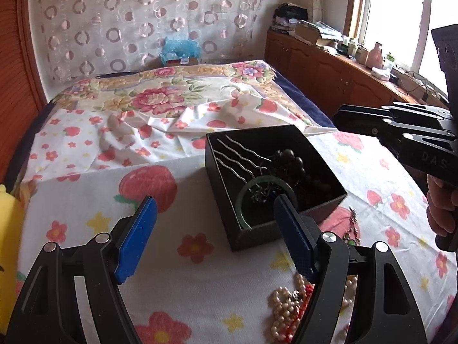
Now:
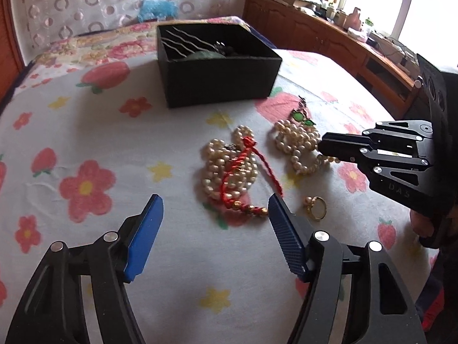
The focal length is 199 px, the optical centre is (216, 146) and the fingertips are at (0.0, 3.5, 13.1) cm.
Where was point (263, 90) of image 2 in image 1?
[322, 219]
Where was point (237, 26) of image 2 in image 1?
[292, 126]
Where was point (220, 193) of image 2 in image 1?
[284, 335]
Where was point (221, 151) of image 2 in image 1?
[287, 304]
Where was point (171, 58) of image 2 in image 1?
[230, 188]
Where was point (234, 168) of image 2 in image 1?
[297, 317]
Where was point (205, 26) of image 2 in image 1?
[262, 134]
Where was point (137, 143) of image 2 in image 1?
[206, 296]
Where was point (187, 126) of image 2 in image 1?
[253, 273]
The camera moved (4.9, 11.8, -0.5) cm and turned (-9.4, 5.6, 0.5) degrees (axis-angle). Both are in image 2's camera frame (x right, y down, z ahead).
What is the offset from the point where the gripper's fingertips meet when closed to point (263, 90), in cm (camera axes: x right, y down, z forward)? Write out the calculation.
Match in image 1: (322, 219)
Lens distortion: too large to triangulate
Depth ≈ 22.7 cm
Right of the camera ≈ 5.7 cm
Down from the camera ≈ -6.7 cm
From the fingertips = (right, down, depth) − fingertips = (5.7, -6.7, 22.7) − (0.0, 3.5, 13.1) = (5.7, -10.2, 9.6) cm
Would the fingertips close on that exact spot? no
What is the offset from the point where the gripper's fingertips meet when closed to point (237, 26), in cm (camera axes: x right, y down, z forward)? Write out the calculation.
Match in image 1: (292, 126)
Lens distortion: too large to triangulate
Depth ≈ 26.4 cm
Right of the camera ≈ 3.3 cm
Down from the camera ≈ -18.5 cm
From the fingertips = (right, down, depth) − fingertips = (3.3, -18.5, 26.4) − (0.0, 3.5, 13.1) = (3.3, -22.0, 13.3) cm
Would the fingertips close on that exact spot? no
